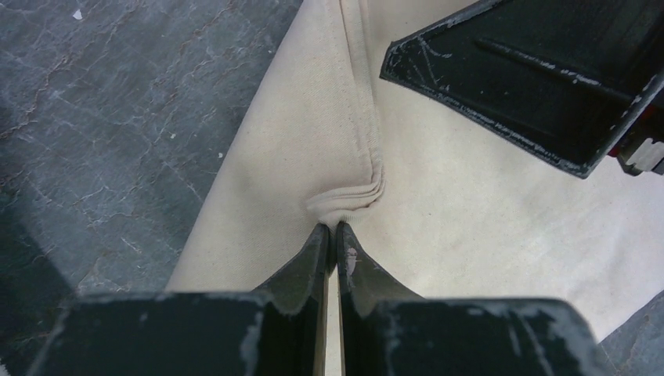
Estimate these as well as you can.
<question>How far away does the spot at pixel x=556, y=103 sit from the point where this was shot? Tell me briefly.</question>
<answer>About 4.2 inches.</answer>
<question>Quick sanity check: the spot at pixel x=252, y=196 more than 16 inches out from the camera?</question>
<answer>no</answer>
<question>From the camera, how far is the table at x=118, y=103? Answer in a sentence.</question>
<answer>It's roughly 6.8 inches from the lens.</answer>
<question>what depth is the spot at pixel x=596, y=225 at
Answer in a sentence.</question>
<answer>It's roughly 8.4 inches from the lens.</answer>
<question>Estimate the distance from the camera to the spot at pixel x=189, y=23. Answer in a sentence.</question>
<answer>Its depth is about 7.0 inches.</answer>
